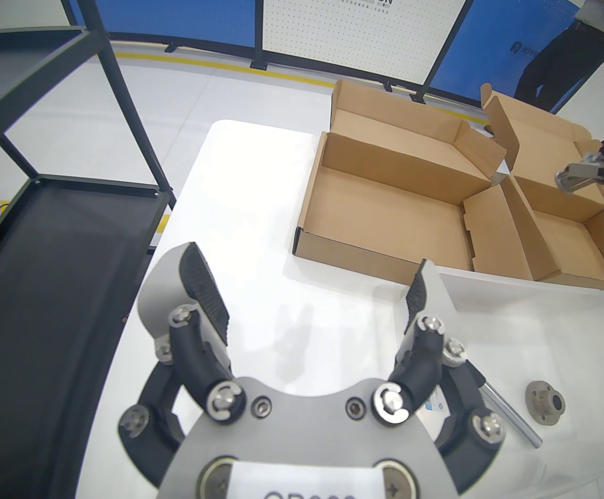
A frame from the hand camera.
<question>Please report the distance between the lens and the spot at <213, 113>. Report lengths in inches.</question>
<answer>54.2 in</answer>
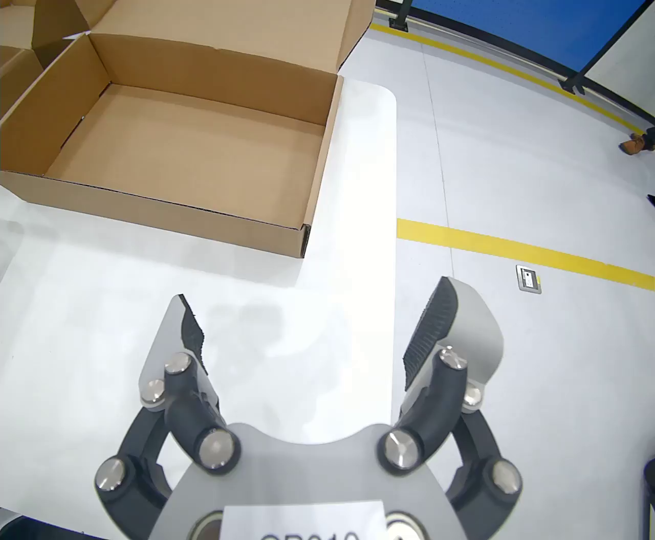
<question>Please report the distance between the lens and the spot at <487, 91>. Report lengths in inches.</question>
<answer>55.2 in</answer>
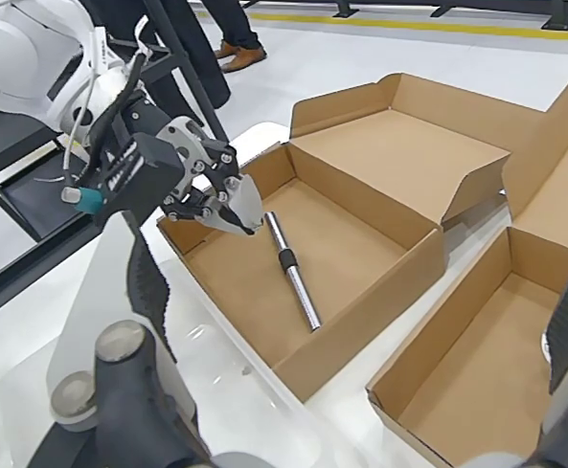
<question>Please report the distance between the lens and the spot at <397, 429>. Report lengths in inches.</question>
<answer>14.9 in</answer>
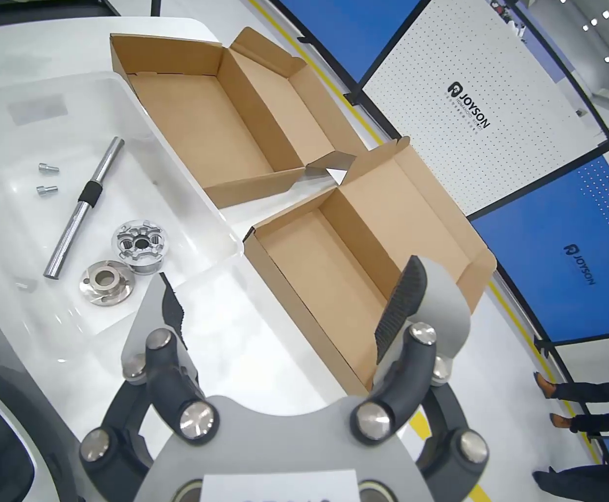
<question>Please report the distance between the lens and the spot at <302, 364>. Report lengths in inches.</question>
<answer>14.1 in</answer>
